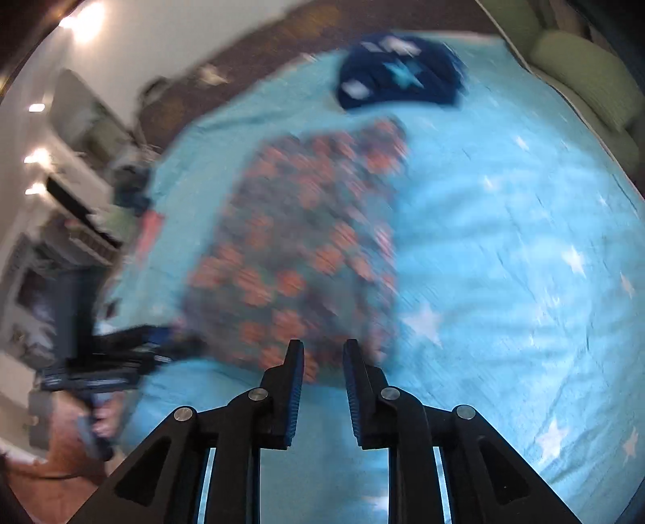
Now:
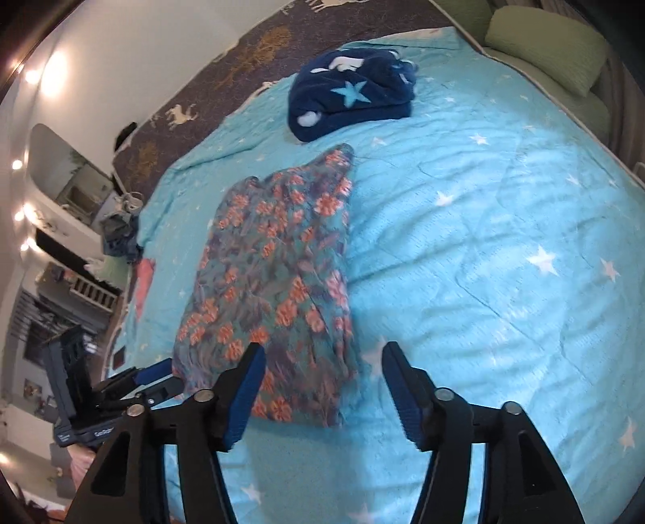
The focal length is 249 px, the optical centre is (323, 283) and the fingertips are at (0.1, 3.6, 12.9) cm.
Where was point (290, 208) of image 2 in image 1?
[336, 163]
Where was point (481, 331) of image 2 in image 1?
[521, 310]
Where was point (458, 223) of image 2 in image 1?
[502, 209]
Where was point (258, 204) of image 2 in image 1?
[296, 159]
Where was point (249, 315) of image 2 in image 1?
[281, 261]
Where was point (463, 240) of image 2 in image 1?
[507, 225]
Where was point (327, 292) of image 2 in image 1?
[378, 244]
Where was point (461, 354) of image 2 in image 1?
[503, 328]
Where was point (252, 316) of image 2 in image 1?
[284, 261]
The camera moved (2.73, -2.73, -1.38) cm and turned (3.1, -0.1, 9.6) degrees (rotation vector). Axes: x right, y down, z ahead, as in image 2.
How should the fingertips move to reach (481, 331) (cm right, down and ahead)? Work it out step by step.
Same point in image 1: (521, 310)
Lens distortion: too large to triangulate
Depth by eye: about 13.4 cm
Right of the camera: about 10.1 cm
Down from the camera: about 3.1 cm
From the fingertips = (right, down, depth) - fingertips = (10.1, 3.1, 13.4) - (0.1, 3.6, 12.9) = (10.0, -0.5, 0.5) cm
Between the fingers? no
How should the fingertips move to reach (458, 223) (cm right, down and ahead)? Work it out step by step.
Same point in image 1: (502, 209)
Lens distortion: too large to triangulate
Depth by eye: about 17.6 cm
Right of the camera: about 10.9 cm
Down from the camera: about -4.9 cm
From the fingertips = (right, down, depth) - fingertips = (10.9, -4.9, 17.6) - (0.1, 3.6, 12.9) = (10.8, -8.5, 4.7) cm
Between the fingers? no
